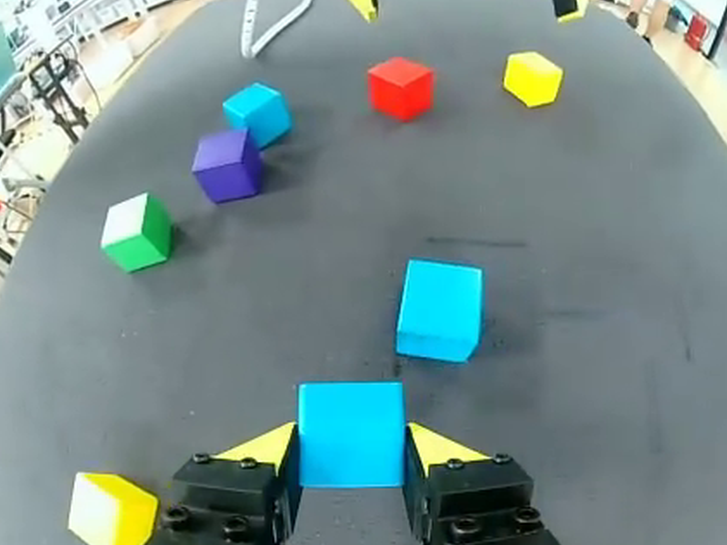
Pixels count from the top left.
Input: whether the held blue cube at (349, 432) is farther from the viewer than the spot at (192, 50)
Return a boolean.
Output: False
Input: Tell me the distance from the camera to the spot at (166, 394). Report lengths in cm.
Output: It's about 15.0 cm away.
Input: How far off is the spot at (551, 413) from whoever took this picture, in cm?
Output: Roughly 13.3 cm.
